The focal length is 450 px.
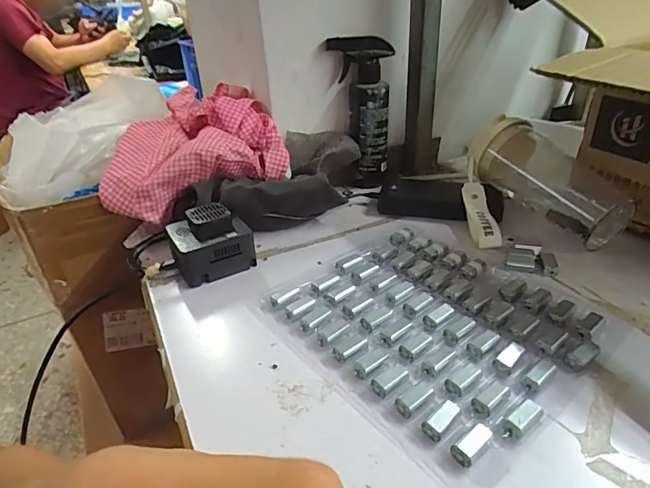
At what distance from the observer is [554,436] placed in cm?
30.3

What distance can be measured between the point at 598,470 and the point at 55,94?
2.007m

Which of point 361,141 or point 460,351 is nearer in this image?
point 460,351

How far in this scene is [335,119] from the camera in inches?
26.03

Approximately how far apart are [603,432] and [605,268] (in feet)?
0.729

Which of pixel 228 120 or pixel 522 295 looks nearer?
pixel 522 295

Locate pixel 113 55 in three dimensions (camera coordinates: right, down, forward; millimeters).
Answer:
(-825, -733, 1744)

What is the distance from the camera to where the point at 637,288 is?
438 mm

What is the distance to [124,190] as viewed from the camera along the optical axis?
21.14 inches

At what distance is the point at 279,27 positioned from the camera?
0.605 metres

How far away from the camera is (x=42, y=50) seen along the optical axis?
166.5 centimetres

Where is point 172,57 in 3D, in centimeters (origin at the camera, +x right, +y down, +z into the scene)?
(-46.3, -56.6, 136.2)

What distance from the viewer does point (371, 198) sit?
615 millimetres

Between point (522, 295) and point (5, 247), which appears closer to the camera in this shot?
point (522, 295)

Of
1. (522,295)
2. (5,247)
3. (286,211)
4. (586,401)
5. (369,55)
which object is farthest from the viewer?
(5,247)

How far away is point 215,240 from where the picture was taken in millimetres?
460

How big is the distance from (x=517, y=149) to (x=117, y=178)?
496 mm

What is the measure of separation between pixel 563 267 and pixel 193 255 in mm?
383

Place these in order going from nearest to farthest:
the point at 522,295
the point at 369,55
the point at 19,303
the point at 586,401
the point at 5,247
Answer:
the point at 586,401
the point at 522,295
the point at 369,55
the point at 19,303
the point at 5,247

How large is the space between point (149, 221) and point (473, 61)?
1.836 ft

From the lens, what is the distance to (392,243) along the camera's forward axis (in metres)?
0.509

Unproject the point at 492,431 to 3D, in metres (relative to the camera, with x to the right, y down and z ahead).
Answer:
(0.113, 0.126, 0.301)

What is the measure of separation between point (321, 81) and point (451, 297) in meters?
0.369
